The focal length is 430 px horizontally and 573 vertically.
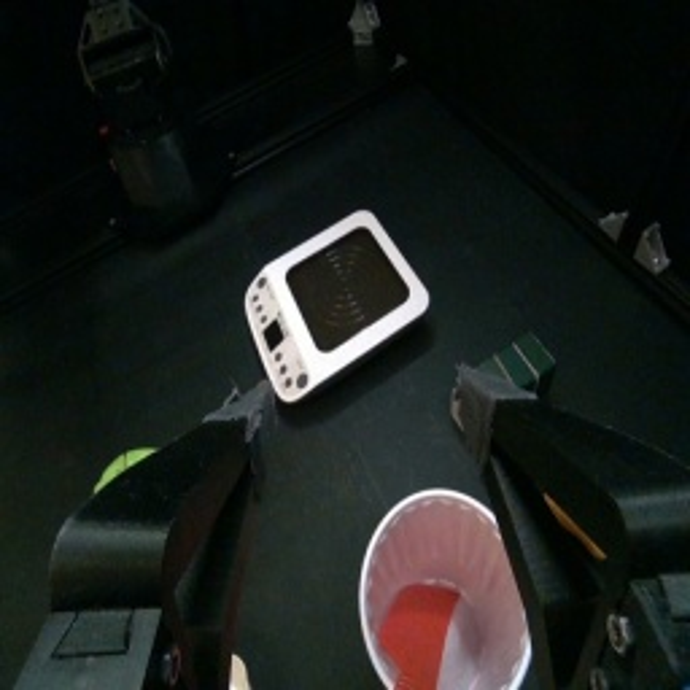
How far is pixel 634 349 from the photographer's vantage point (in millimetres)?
427

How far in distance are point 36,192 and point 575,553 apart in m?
0.840

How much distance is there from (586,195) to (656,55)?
13.7 cm

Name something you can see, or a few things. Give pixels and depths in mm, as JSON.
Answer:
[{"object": "red cup", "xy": [446, 607], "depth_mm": 319}]

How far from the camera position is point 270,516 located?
40.0cm

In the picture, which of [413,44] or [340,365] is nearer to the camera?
[340,365]

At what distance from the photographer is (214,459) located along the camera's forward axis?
9.3 centimetres

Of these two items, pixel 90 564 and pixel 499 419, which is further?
pixel 499 419

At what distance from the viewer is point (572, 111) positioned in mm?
481

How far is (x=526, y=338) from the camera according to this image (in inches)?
16.04

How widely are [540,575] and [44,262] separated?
0.717m

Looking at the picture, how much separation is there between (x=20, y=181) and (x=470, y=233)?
69.6 centimetres

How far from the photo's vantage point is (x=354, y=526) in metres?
0.384

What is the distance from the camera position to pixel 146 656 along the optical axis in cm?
6.5

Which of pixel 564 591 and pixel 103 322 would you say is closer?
pixel 564 591

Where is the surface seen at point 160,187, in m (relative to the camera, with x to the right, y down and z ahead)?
(-0.255, -0.160, 0.573)

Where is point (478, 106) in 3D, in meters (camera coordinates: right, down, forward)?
(0.192, -0.261, 0.617)

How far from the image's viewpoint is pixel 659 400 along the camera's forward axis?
0.398 m
